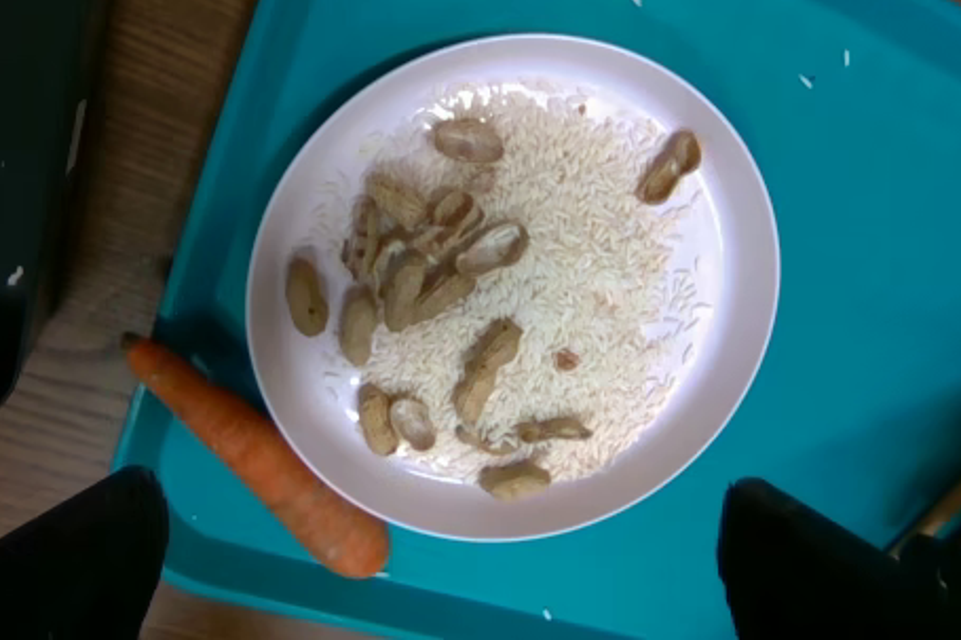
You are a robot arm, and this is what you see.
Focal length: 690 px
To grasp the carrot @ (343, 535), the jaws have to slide left.
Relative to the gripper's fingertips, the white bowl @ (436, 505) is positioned 0.1 inches left, 5.0 inches down and 4.9 inches forward.
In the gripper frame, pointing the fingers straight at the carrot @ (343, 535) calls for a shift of 1.4 inches left and 4.9 inches down.
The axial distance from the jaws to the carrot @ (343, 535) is 4.2 inches.
